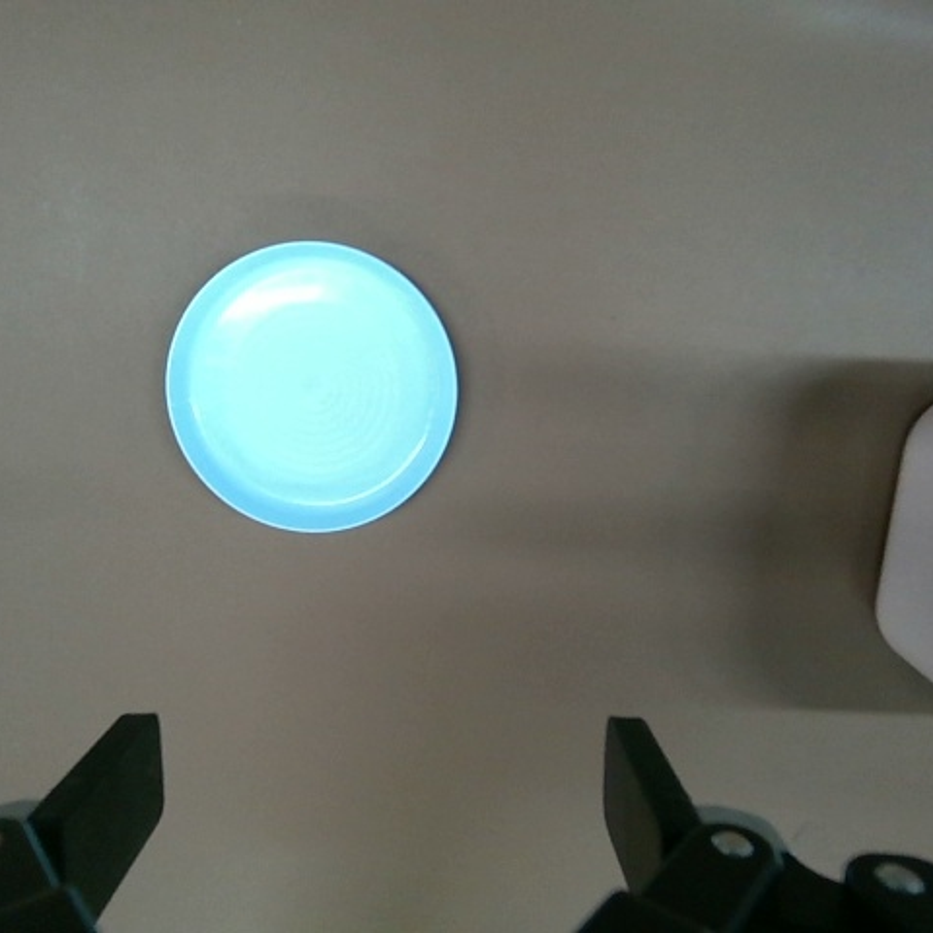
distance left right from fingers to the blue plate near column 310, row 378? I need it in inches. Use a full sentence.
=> Centering the tool tip on the blue plate near column 310, row 378 calls for a sideways translation of 2.7 inches to the left.
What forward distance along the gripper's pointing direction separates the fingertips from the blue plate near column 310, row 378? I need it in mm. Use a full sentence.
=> The forward offset of the blue plate near column 310, row 378 from the gripper's fingertips along the gripper's pointing direction is 337 millimetres.
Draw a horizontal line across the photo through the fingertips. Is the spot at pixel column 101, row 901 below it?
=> Yes.
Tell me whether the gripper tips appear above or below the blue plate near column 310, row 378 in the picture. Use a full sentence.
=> The gripper tips appear below the blue plate near column 310, row 378 in the picture.
